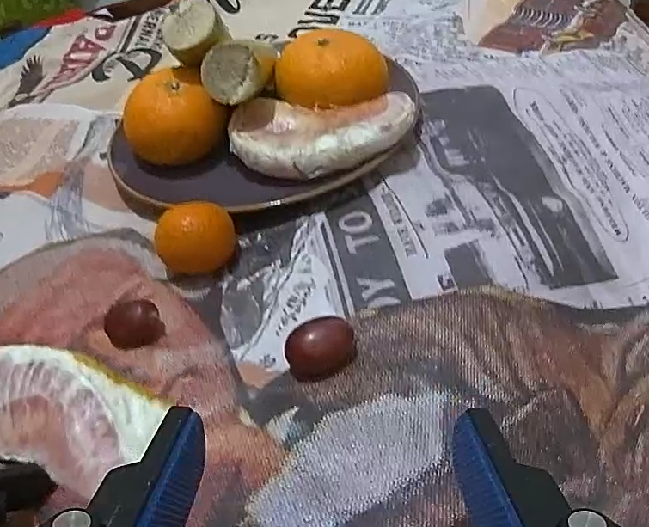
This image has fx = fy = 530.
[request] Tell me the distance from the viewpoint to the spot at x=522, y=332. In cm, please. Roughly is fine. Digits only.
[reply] 20
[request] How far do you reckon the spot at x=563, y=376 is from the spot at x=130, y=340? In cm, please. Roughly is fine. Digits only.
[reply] 18
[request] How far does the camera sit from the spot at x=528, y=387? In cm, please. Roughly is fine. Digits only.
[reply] 19
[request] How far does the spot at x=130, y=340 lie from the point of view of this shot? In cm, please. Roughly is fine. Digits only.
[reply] 21
